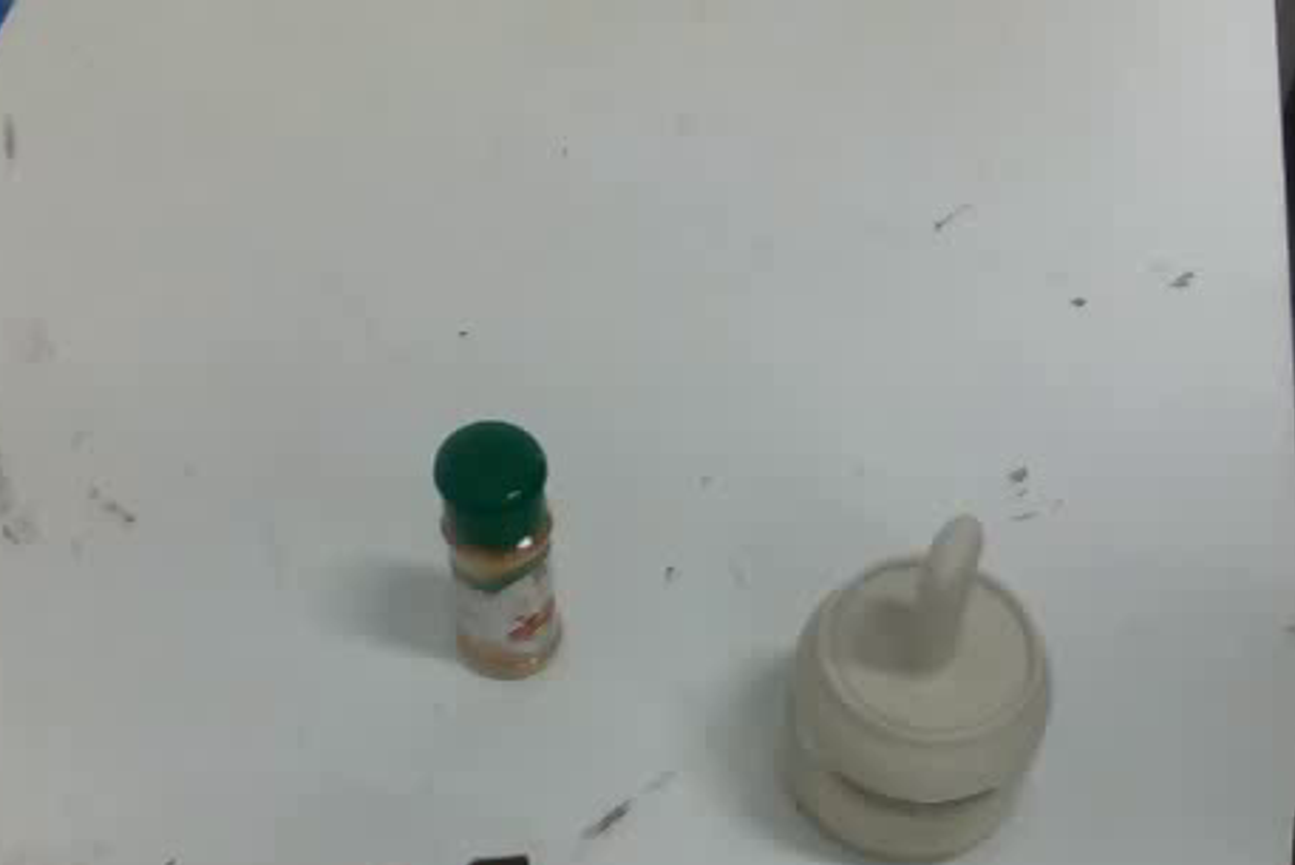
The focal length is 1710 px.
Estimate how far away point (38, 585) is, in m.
0.630
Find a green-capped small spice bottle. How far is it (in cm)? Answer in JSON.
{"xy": [488, 466], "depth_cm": 53.5}
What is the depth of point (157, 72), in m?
0.780
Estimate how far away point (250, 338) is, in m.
0.696
